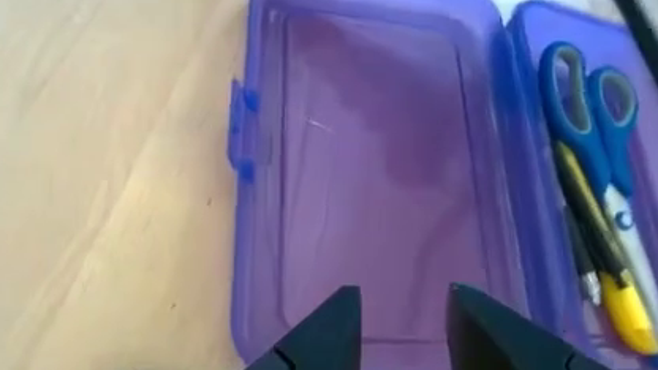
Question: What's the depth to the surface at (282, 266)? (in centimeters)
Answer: approx. 22.4cm

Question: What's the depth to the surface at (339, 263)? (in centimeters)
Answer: approx. 23.5cm

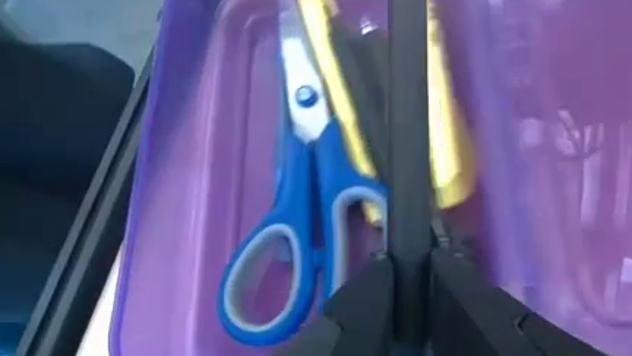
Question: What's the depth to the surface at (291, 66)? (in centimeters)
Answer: approx. 22.3cm

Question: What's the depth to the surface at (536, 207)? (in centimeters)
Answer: approx. 17.4cm

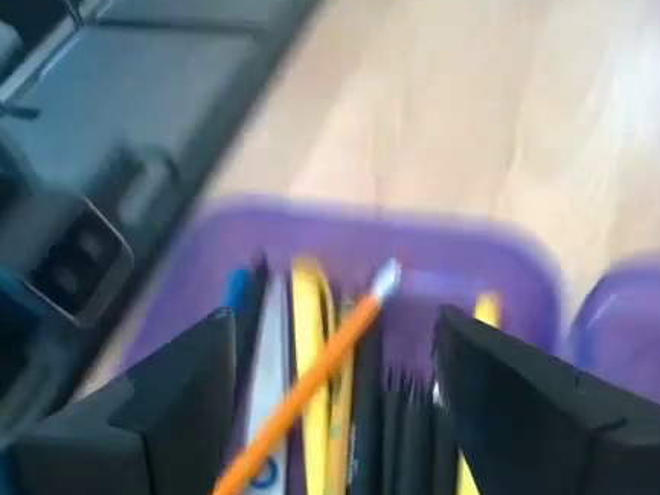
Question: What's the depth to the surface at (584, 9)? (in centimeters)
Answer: approx. 29.1cm

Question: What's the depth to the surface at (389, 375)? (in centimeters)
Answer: approx. 18.6cm

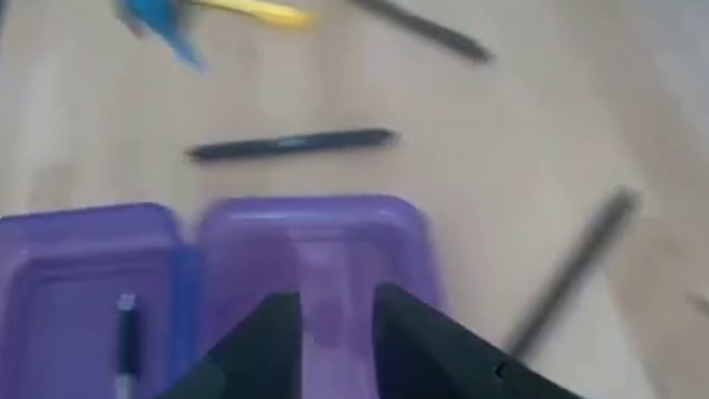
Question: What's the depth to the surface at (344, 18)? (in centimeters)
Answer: approx. 47.9cm

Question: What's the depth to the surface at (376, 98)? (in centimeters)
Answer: approx. 43.0cm

